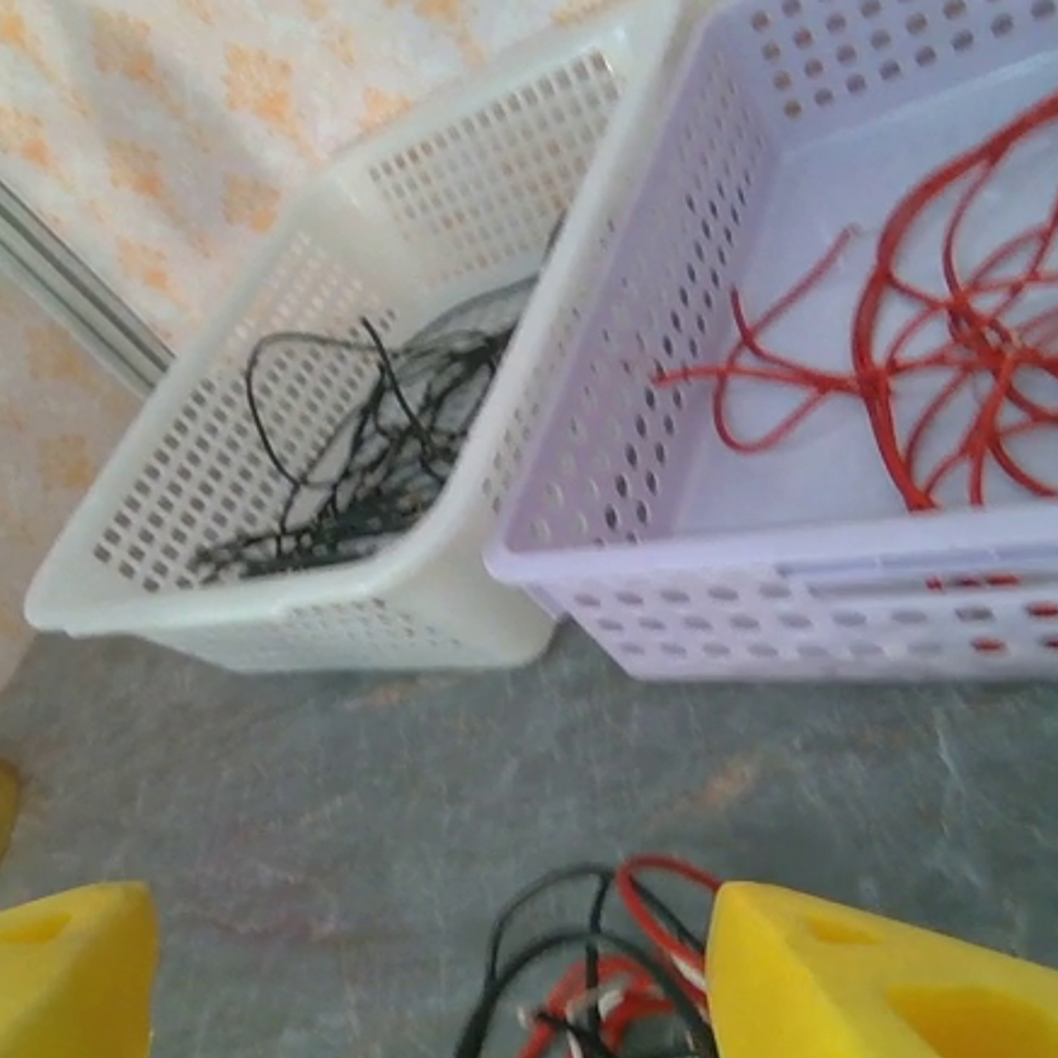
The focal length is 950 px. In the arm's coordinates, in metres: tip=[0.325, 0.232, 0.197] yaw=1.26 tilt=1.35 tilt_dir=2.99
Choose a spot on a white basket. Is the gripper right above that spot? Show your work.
White basket: at (708, 562)
Spot straight below the gripper: below the image
Gap right in the image ≈ 0.017 m
Gap up in the image ≈ 0.130 m
Image right, in the arm's axes = (cos(yaw), sin(yaw)) = (cos(1.26), sin(1.26)) = (0.306, 0.952)
Image up, in the arm's axes = (-sin(yaw), cos(yaw)) = (-0.952, 0.306)
Move = gap right · image right + gap up · image up = 0.017 · (0.306, 0.952) + 0.130 · (-0.952, 0.306) = (-0.119, 0.056) m
Target = tip + move = (0.325, 0.232) + (-0.119, 0.056) = (0.206, 0.288) m
Length of the move = √((-0.119)² + 0.056²) = 0.132 m
Lined up (within 0.02 m)? 0.132 ≥ 0.02, so no
